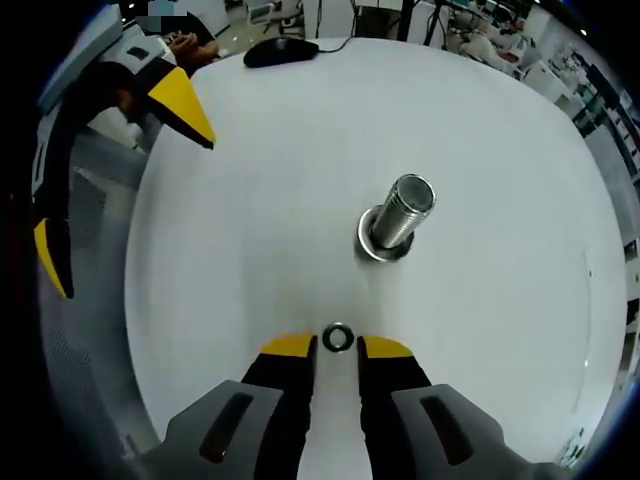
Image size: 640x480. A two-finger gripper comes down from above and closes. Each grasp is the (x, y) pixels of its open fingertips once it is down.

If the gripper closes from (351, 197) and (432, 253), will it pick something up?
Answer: Yes

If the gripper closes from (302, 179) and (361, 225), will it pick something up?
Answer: No

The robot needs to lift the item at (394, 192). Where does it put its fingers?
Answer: [[361, 200], [425, 247]]

